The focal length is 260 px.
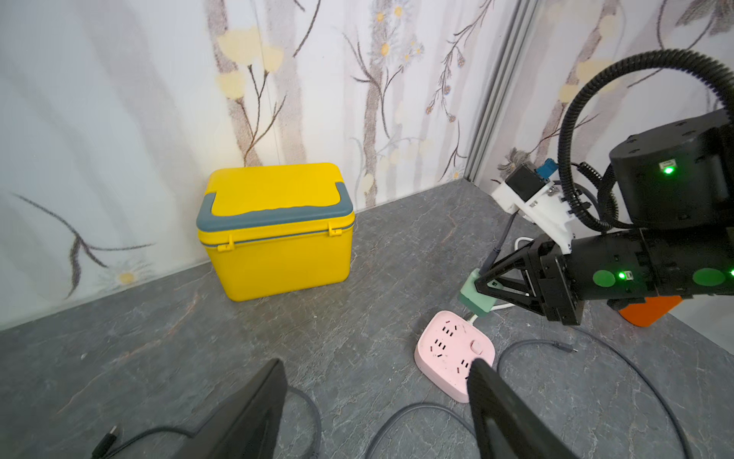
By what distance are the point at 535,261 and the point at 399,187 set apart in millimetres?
501

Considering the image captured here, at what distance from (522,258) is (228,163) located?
46.4cm

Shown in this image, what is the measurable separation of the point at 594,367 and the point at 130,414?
642 mm

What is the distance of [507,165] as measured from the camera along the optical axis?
77.4 centimetres

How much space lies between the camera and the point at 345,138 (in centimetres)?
55.3

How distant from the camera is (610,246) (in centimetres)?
22.4

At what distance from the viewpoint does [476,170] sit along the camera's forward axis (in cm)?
85.2

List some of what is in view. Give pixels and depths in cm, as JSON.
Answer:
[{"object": "pink power strip", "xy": [449, 350], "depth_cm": 36.5}, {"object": "green charger", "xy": [477, 298], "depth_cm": 32.5}]

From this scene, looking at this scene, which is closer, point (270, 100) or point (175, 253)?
point (270, 100)

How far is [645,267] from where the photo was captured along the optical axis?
205 millimetres

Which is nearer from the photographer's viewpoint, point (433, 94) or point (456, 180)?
point (433, 94)

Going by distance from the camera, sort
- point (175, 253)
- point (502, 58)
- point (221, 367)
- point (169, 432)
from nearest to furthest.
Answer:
point (169, 432) < point (221, 367) < point (175, 253) < point (502, 58)

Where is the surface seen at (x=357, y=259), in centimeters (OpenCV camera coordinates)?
(-3.2, 6.2, 51.4)

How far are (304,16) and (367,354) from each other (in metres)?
0.495

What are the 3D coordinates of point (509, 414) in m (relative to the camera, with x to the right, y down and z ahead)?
(0.036, 0.046, 0.067)

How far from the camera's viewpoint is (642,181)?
184 millimetres

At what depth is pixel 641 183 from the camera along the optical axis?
0.605 feet

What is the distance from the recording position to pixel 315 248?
15.34 inches
